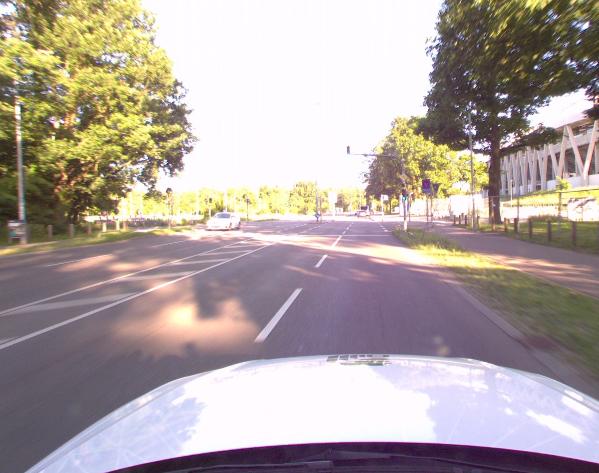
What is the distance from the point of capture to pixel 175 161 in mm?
32157

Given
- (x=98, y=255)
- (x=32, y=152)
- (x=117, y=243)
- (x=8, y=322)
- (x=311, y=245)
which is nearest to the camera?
(x=8, y=322)

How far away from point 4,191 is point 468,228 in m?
27.3

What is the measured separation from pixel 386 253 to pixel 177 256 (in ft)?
23.7

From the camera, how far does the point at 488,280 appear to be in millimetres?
7496

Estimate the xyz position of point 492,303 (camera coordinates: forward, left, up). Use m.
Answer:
(5.86, -3.13, -1.06)

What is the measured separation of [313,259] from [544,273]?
6.47 m

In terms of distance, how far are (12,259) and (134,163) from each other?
18.7 m

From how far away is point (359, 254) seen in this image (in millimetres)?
13471

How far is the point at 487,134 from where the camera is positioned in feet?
83.5

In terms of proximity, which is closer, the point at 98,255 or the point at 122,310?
the point at 122,310

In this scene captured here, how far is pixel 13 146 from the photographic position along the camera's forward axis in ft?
84.6

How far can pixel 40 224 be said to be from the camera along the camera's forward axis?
82.8 feet

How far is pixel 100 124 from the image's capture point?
2542 centimetres

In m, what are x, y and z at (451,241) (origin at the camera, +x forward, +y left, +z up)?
(15.24, -6.41, -0.23)

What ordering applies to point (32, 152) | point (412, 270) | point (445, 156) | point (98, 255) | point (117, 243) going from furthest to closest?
point (445, 156) > point (32, 152) > point (117, 243) > point (98, 255) > point (412, 270)

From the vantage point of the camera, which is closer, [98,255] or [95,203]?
[98,255]

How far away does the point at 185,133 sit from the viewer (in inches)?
1042

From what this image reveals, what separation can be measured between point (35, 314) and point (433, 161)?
231 feet

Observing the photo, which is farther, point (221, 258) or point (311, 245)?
point (311, 245)

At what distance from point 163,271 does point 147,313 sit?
4316 millimetres

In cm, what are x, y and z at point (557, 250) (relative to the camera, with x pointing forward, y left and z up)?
(1135, -836, -47)

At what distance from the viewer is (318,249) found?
50.2 feet
